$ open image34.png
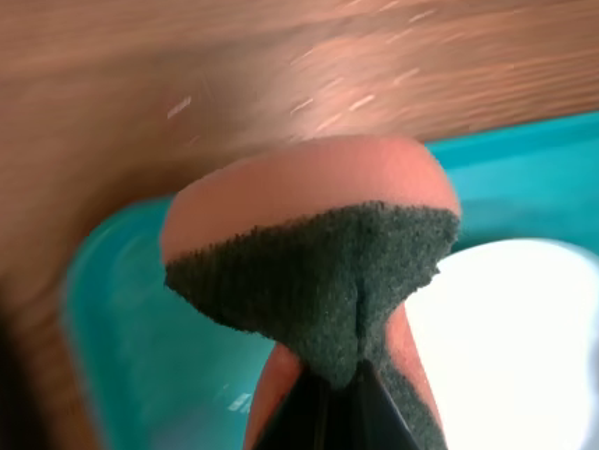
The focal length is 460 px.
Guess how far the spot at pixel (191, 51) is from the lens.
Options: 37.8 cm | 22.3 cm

22.3 cm

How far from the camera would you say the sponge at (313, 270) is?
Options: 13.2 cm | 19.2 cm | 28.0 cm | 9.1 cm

9.1 cm

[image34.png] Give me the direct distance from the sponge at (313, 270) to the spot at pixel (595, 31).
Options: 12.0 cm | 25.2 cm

25.2 cm

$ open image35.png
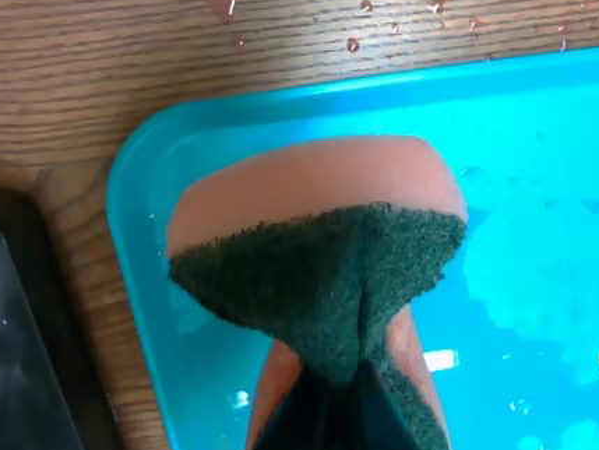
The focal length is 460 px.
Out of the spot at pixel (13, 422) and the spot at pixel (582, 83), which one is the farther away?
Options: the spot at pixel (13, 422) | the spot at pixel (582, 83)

the spot at pixel (13, 422)

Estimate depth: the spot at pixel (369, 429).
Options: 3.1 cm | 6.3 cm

6.3 cm

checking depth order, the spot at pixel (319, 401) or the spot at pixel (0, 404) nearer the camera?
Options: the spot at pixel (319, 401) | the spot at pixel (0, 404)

the spot at pixel (319, 401)

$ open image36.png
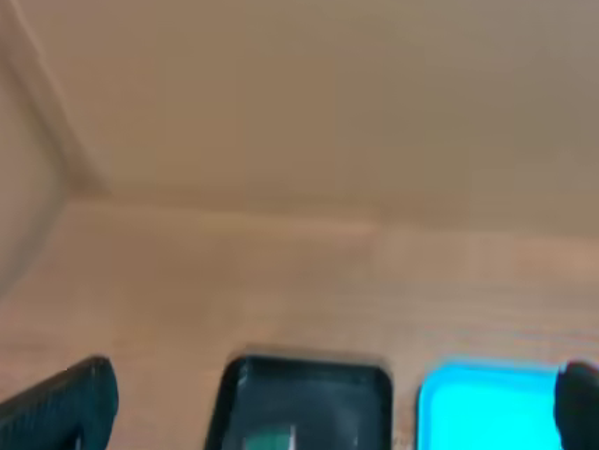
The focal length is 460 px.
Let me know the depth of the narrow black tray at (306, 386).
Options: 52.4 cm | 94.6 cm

52.4 cm

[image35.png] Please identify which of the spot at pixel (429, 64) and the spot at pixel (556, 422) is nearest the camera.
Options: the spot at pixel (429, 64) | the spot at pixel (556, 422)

the spot at pixel (429, 64)

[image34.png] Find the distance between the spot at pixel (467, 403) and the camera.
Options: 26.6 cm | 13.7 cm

26.6 cm

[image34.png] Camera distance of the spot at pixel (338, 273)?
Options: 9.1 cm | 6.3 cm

9.1 cm

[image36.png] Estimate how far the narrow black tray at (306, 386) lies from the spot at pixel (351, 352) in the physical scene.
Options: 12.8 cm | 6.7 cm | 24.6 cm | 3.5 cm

6.7 cm

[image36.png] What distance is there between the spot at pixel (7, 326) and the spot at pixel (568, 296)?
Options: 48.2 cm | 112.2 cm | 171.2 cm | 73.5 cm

73.5 cm

